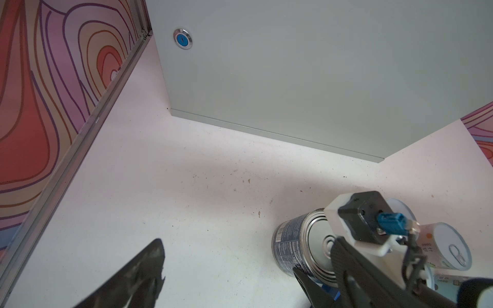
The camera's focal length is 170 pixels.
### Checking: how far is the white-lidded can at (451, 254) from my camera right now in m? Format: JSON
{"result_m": 0.313}

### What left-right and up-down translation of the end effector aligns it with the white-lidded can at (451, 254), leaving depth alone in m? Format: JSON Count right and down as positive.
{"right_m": 0.371, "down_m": 0.209}

